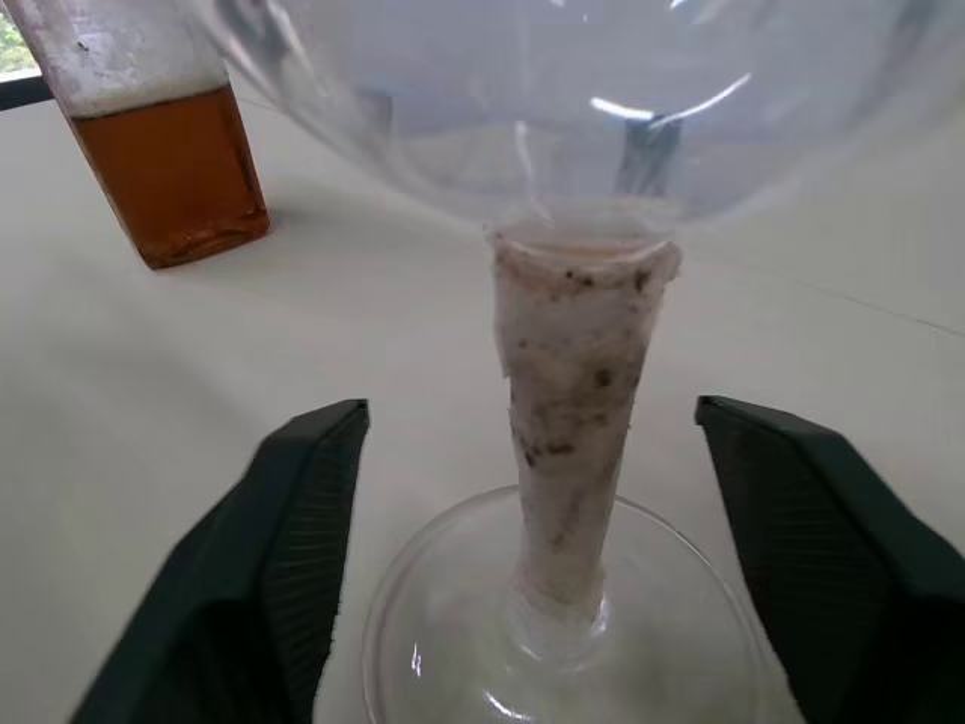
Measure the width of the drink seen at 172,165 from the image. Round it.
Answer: Around 5 cm
